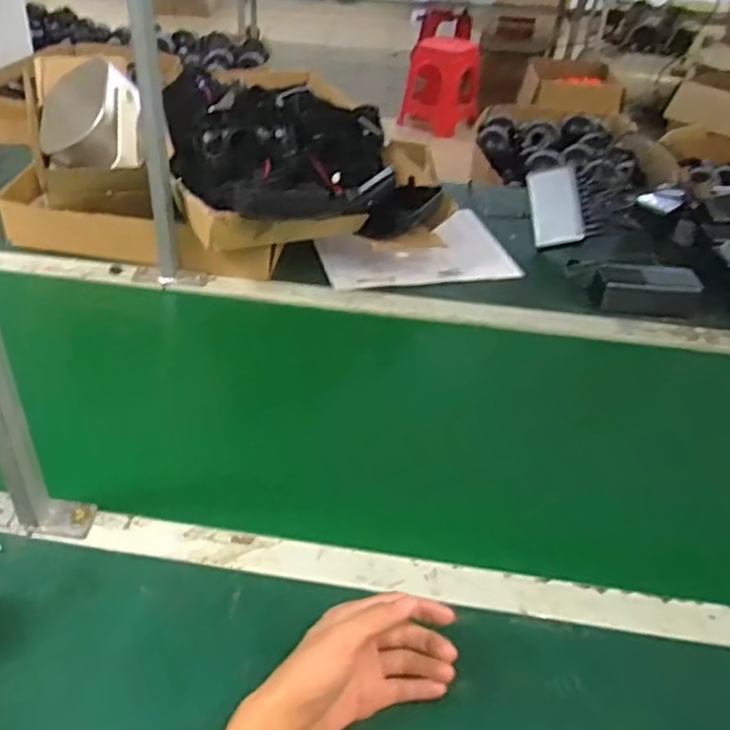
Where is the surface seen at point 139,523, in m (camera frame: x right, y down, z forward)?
(-0.215, 0.148, 0.624)

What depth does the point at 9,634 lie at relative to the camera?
1.775 feet

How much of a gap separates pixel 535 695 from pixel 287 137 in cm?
75.0

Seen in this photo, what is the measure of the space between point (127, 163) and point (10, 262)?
0.24 metres

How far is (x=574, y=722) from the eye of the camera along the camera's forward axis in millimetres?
550

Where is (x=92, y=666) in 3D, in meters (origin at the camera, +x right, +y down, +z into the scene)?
(-0.225, 0.246, 0.541)

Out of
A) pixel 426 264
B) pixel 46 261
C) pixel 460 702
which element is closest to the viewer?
pixel 460 702

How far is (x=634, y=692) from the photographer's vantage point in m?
0.58

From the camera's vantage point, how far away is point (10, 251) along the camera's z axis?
3.087ft

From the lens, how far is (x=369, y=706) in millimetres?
520

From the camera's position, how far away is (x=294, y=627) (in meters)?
0.58

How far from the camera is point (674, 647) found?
1.996 ft

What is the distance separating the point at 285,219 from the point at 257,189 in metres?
0.06

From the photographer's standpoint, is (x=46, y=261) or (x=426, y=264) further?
(x=426, y=264)

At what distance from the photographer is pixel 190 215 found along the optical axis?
873 millimetres

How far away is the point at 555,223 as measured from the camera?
1.06 metres

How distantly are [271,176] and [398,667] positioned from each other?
0.62 metres

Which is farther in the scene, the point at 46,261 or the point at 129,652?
the point at 46,261

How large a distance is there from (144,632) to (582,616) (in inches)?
14.63

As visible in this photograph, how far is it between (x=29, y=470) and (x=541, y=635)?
1.507ft

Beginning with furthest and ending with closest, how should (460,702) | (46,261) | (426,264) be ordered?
(426,264) → (46,261) → (460,702)

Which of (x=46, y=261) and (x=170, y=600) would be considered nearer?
(x=170, y=600)

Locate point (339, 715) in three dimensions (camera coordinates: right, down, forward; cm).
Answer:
(-2.3, 25.7, 51.5)
